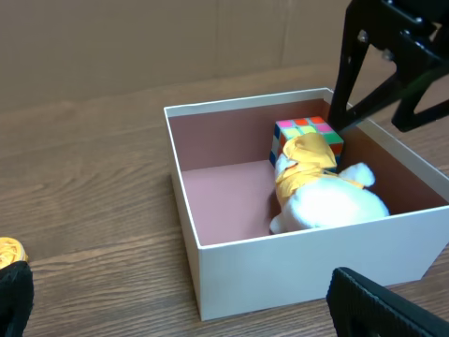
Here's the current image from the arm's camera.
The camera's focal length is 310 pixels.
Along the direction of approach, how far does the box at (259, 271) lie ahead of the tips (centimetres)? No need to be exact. 8 cm along the approach axis.
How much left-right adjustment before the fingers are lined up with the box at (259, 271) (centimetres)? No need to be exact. For the box at (259, 271): 5 cm to the right.
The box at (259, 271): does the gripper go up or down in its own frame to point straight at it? To aim directly at the box at (259, 271), the end effector must shift, in its own frame, down.
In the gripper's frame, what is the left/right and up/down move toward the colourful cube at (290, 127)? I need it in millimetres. To line the gripper up with the colourful cube at (290, 127) in its own frame, it should move 122 mm to the right and 36 mm down.
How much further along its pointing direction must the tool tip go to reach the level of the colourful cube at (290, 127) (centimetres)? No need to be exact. Estimated 26 cm.
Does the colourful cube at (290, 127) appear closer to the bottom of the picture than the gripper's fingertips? No.
